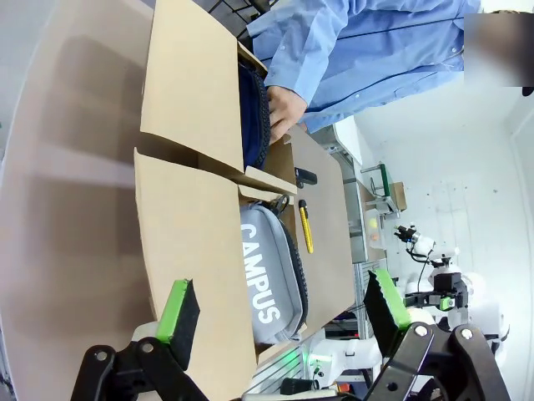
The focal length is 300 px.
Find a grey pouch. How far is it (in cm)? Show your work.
Location: (273, 265)
Edge pixels: (266, 204), (283, 340)
Apparent size = sqrt((283 - 266)**2 + (340 - 204)**2) = 137 px
Real size ~ 18.9 cm
Distance = focal length * real size / apparent size = 300 * 18.9 / 137 = 41.4 cm
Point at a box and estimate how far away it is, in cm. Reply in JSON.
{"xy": [192, 85], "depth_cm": 31.6}
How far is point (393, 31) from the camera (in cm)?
65.9
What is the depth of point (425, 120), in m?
2.80
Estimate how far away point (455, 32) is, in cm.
61.3
